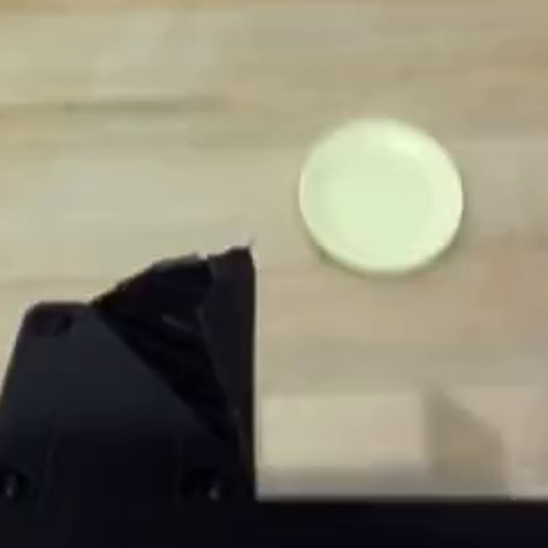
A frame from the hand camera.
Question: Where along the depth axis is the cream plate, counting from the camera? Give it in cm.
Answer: 58.8

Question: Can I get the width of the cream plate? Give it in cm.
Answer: 11.5

